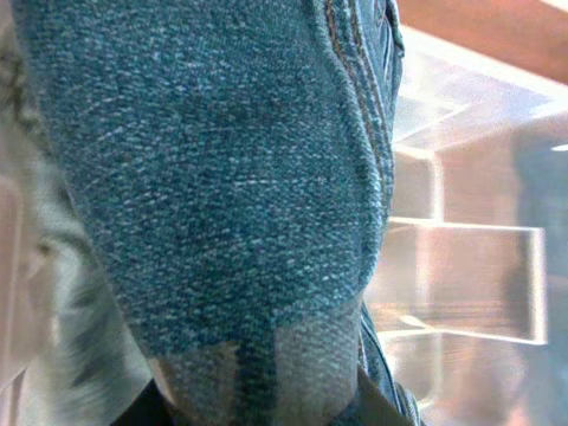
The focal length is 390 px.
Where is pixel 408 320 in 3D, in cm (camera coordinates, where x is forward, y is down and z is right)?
(37.8, 10.4, 12.1)

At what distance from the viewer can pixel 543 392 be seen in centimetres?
41.1

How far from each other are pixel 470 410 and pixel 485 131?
28.8cm

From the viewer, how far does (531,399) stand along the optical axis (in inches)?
17.45

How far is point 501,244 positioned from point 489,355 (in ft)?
0.41

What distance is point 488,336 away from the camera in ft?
1.42

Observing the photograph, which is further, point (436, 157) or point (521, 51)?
point (521, 51)

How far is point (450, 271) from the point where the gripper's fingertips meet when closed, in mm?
365

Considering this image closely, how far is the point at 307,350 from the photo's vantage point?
2.49 inches

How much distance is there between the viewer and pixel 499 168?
18.33 inches

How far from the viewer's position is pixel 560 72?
54.6cm

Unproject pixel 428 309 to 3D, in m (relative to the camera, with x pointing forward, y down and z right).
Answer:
(0.392, 0.097, 0.145)

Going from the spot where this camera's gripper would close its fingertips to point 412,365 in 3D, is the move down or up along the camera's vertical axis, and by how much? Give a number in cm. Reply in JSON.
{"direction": "down", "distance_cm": 11.3}

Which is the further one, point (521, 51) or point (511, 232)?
point (521, 51)

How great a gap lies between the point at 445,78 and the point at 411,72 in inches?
0.99

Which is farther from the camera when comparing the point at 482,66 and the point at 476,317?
the point at 476,317

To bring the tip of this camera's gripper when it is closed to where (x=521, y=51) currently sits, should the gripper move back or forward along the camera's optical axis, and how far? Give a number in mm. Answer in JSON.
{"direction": "forward", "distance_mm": 410}

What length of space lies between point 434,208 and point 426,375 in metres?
0.17

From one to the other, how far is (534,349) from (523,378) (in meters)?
0.04

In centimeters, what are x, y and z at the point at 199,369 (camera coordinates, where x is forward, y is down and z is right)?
(6.2, 2.6, -1.4)

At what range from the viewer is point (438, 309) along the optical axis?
0.40m

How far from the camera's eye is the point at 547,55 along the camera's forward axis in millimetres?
534

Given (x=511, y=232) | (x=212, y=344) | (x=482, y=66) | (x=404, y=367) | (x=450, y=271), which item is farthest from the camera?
(x=511, y=232)

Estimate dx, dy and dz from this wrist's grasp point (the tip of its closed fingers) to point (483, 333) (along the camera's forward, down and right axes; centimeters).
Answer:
(33.4, 9.8, 22.4)

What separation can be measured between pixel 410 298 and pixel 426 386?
89 mm

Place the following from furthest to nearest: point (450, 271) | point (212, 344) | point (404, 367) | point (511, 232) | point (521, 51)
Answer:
point (521, 51)
point (511, 232)
point (450, 271)
point (404, 367)
point (212, 344)

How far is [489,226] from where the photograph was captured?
17.65 inches
